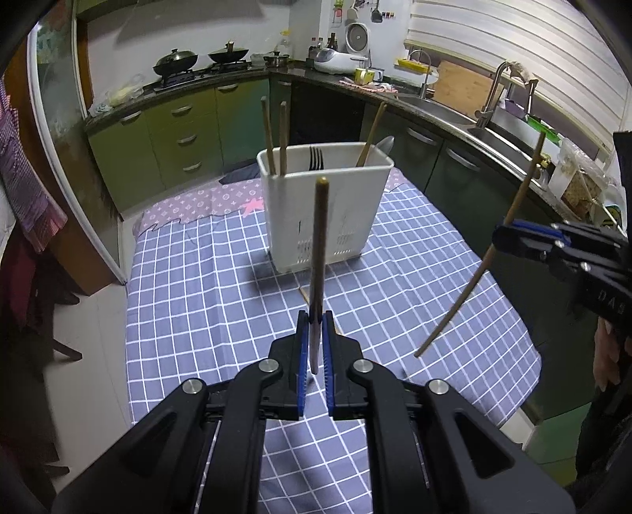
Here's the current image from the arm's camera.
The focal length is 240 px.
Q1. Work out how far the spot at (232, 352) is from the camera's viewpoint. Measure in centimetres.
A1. Approx. 26.2 centimeters.

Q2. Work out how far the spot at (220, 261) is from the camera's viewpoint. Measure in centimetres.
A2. Approx. 34.4 centimeters.

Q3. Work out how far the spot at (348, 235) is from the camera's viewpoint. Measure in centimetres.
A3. Approx. 31.8 centimeters.

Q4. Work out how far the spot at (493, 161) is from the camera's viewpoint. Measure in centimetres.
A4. Approx. 57.6 centimeters.

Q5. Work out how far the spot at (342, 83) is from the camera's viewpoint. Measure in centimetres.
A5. Approx. 97.9 centimeters.

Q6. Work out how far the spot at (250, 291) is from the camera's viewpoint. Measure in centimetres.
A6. Approx. 31.7 centimeters.

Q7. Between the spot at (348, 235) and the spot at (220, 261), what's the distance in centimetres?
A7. Approx. 18.9 centimeters.

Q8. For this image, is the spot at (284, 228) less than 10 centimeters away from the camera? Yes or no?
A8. No.

